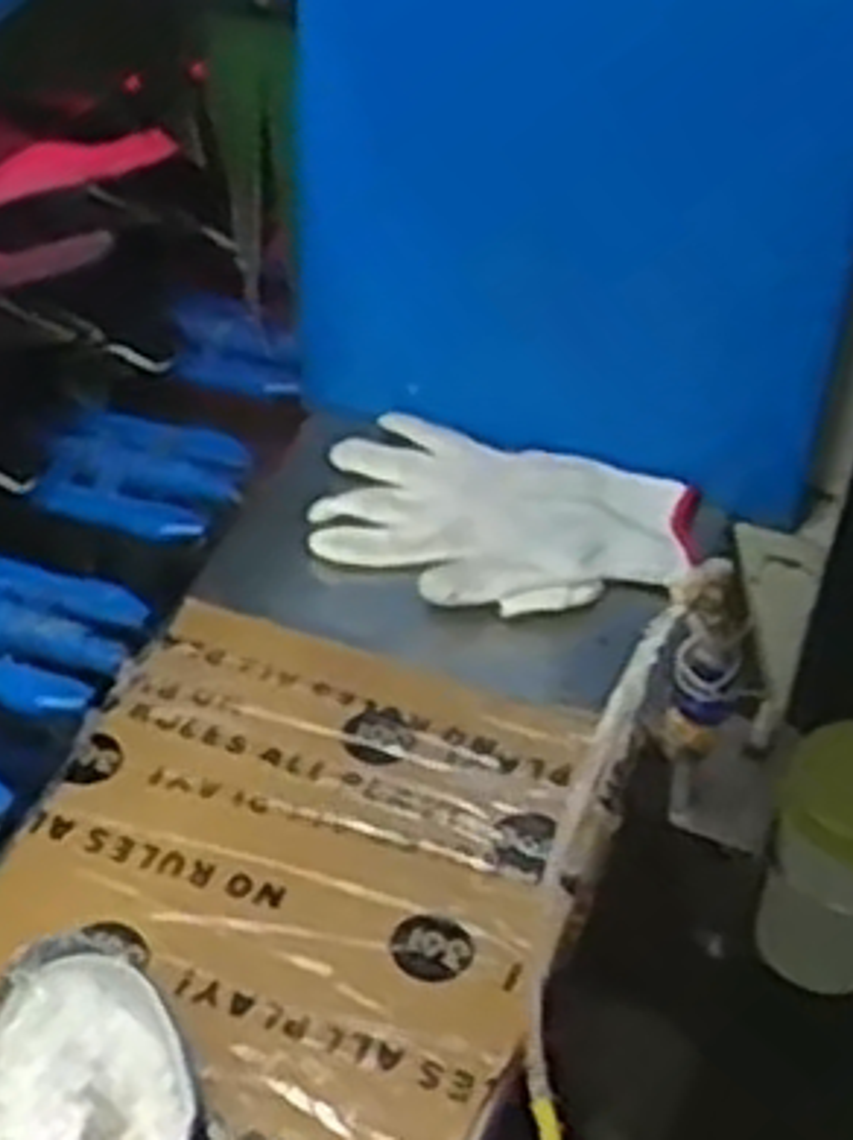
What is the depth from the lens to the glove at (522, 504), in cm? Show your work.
Opposite edges: (318, 498), (677, 586)
Physical size parallel to the image plane ~ 18.9 cm
Size in pixels = sqrt((677 - 318)**2 + (586 - 498)**2) = 370 px
Focal length ~ 1720 px
Distance = focal length * physical size / size in pixels = 1720 * 18.9 / 370 = 87.9 cm
